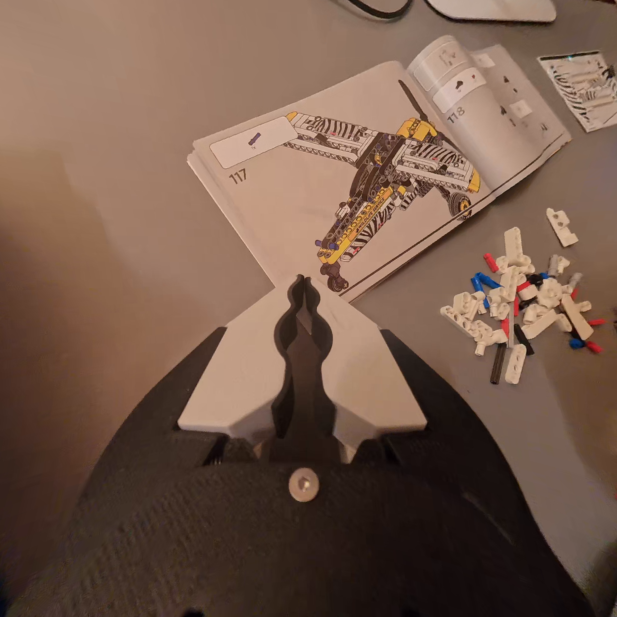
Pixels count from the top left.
Along the camera's viewing axis, the open instruction booklet at pixel <300, 200> is 16 centimetres out.
The Euclidean distance from point <20, 47> to the open instruction booklet at pixel <300, 200> measures 17 centimetres.
The Euclidean distance from point <215, 303> to point <135, 315> measures 4 centimetres.
The distance between the camera and point <241, 441> comes out to 6 centimetres.
Out of point <572, 0> and point <20, 47>, closest to the camera is point <20, 47>.
